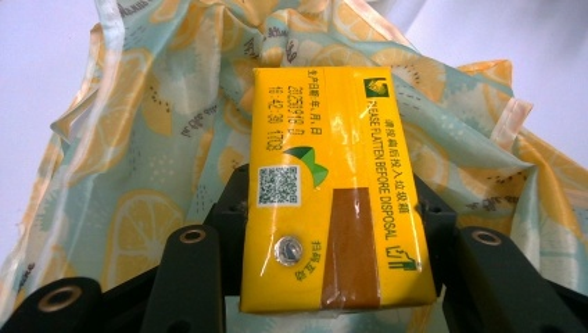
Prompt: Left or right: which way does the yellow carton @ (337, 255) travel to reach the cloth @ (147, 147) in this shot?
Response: Left

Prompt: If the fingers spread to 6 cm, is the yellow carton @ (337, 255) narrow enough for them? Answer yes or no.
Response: Yes

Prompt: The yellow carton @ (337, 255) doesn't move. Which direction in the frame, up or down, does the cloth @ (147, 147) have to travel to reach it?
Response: Down

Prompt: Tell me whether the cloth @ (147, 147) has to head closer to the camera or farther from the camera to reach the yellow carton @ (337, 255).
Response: Closer

